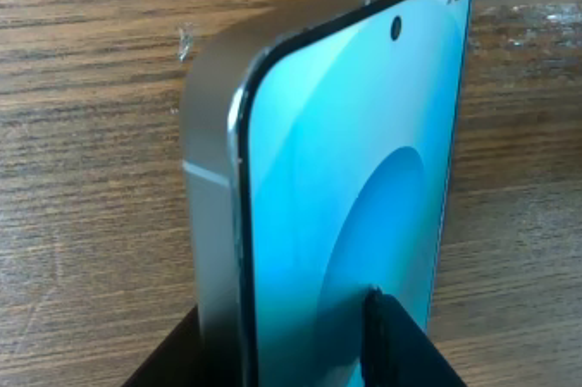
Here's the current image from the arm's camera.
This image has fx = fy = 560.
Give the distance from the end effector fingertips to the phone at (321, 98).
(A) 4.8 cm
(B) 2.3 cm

A

